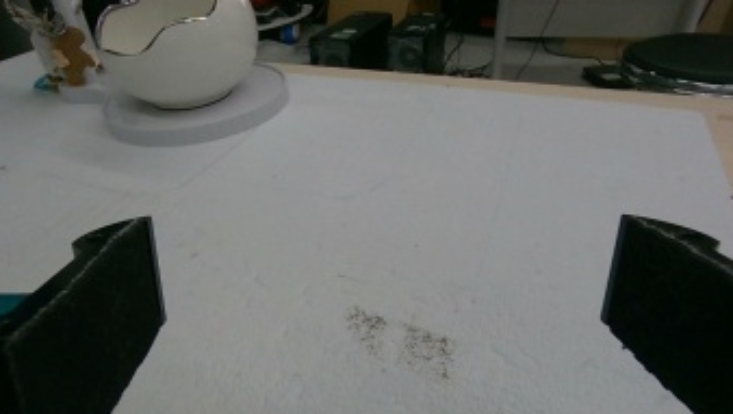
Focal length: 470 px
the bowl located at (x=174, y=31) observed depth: 0.335 metres
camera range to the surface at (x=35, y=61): 0.589 metres
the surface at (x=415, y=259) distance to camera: 0.249 metres
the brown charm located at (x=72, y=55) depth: 0.450 metres
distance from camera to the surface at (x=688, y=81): 0.952 metres
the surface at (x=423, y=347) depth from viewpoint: 0.202 metres
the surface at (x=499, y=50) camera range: 1.766 metres
